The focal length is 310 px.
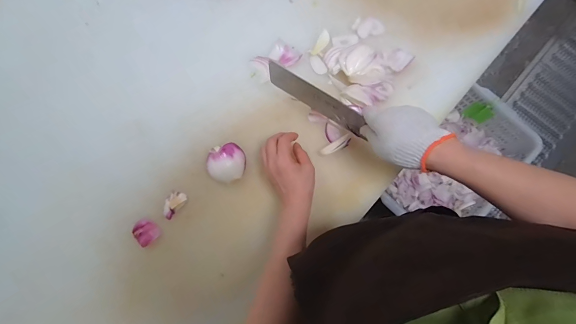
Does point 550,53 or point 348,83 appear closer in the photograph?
point 348,83

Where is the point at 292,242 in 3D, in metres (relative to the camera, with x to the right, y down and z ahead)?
(0.006, 0.111, 0.430)

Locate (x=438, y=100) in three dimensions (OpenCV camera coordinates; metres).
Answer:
(0.268, -0.109, 0.558)

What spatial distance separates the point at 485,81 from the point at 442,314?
1424mm

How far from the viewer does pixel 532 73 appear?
1.33 meters

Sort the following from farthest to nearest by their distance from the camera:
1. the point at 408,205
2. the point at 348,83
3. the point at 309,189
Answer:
the point at 408,205 → the point at 348,83 → the point at 309,189

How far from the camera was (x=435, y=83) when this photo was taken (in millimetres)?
562

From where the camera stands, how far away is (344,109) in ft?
1.54

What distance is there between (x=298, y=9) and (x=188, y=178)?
0.37 m

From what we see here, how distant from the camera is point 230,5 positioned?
58.4 centimetres

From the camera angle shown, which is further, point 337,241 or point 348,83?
point 348,83

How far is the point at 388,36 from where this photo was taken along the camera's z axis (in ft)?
1.85

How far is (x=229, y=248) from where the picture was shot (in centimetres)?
52.3

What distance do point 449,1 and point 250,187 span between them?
0.50 metres

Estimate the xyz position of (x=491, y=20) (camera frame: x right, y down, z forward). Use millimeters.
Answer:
(374, -259, 574)

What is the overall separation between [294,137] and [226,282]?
260 mm

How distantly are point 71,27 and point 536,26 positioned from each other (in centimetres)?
164.3

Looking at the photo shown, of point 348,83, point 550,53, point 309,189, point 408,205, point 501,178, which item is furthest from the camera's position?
point 550,53

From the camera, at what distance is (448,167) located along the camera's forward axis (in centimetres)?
38.3

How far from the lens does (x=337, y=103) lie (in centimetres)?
47.2

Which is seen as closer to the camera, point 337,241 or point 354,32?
point 337,241

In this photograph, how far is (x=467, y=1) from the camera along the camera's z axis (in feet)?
1.91

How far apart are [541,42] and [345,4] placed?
1.22 meters
